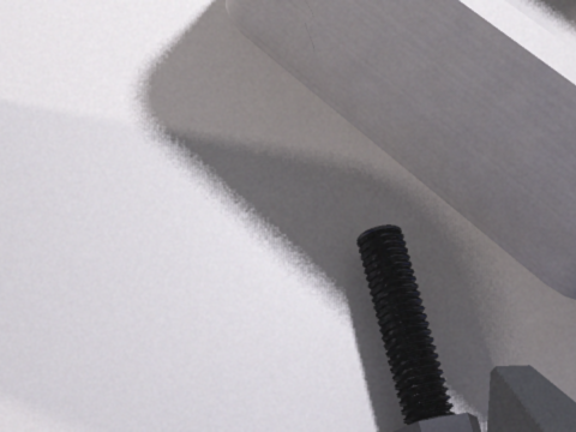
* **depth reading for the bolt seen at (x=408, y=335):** 163 millimeters
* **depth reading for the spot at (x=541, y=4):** 229 millimeters
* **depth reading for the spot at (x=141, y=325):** 173 millimeters
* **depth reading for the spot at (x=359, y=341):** 176 millimeters
